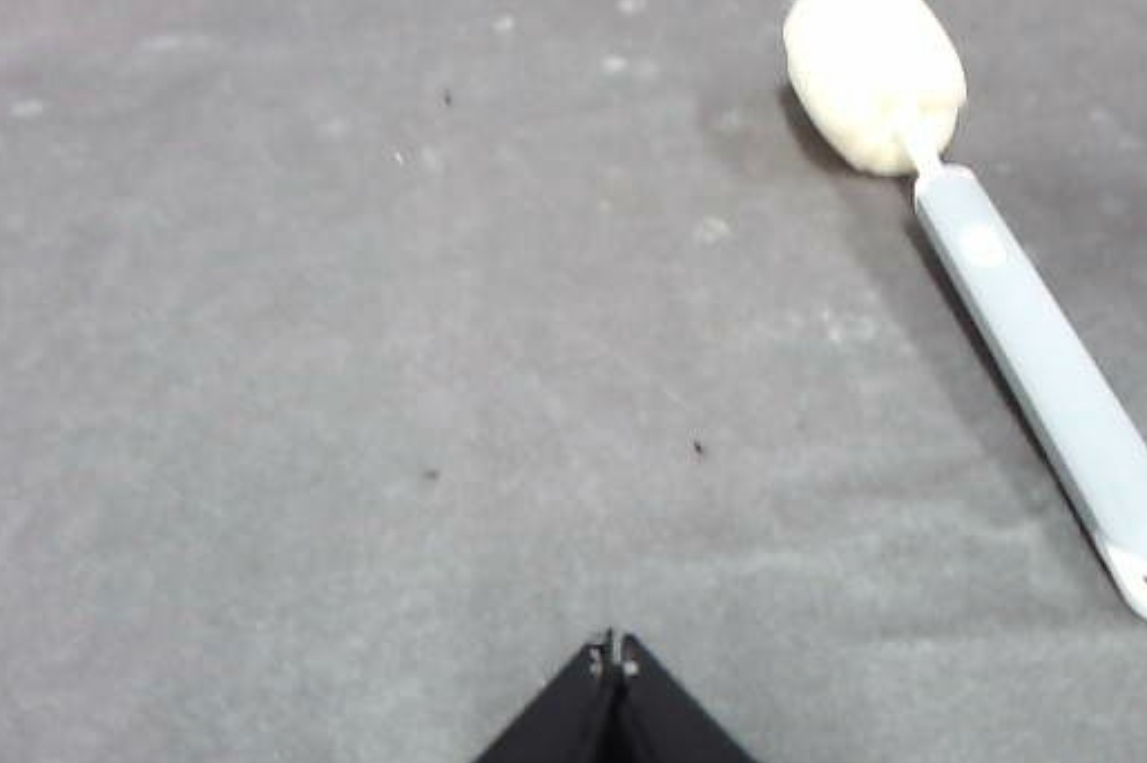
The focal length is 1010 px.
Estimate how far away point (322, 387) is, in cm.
30.7
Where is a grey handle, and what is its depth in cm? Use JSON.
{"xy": [1134, 514], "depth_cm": 22.3}
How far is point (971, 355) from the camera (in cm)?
28.5
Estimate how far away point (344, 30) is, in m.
0.524
